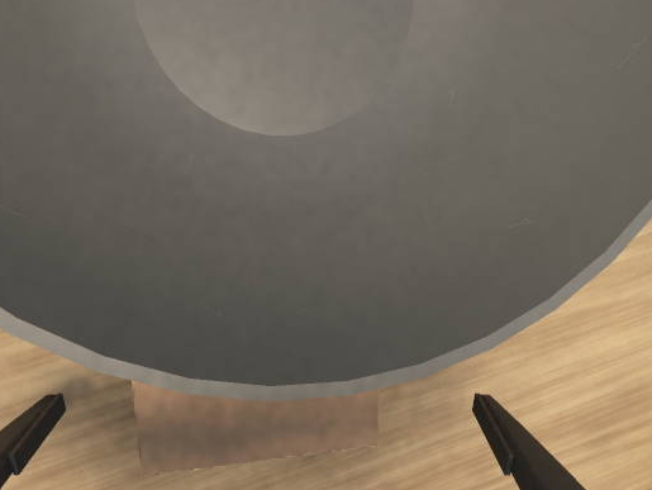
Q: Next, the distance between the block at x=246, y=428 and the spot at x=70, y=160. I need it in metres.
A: 0.081m.
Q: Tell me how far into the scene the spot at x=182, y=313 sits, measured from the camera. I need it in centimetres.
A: 9.0cm.
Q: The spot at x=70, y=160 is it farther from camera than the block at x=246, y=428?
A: No.
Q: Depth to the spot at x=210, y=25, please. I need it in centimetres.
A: 11.5cm.
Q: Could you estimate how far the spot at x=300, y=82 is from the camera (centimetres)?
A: 12.3cm.
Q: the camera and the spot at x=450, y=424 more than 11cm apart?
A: Yes.
